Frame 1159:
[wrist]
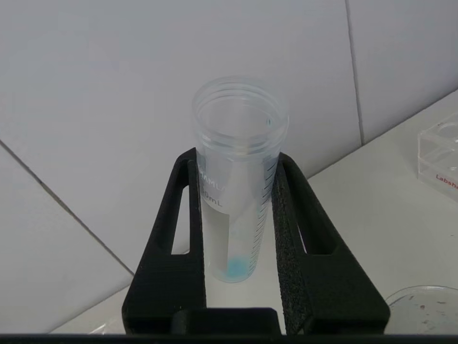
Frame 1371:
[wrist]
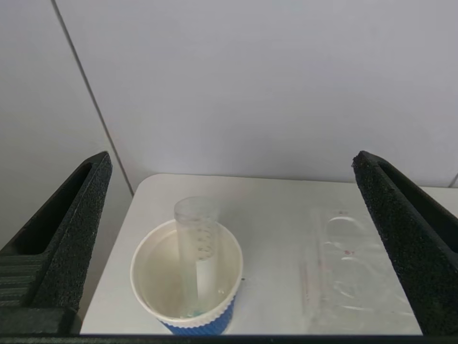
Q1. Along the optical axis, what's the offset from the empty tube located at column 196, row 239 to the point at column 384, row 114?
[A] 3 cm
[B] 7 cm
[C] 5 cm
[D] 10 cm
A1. B

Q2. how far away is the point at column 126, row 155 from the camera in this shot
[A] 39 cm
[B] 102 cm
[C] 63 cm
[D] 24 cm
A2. A

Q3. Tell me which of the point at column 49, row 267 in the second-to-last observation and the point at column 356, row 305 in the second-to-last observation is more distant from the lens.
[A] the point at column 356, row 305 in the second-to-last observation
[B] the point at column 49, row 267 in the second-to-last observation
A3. B

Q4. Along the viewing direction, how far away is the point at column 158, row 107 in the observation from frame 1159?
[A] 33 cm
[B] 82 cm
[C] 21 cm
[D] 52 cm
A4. A

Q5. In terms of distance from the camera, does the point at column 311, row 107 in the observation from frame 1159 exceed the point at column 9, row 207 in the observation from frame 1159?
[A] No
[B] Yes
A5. B

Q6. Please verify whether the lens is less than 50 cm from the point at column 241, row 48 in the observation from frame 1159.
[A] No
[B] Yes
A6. B

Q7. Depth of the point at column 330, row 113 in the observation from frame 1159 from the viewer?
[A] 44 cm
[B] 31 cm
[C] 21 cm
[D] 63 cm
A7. A

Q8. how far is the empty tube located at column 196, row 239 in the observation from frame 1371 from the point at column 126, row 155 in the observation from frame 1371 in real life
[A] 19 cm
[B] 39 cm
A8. A

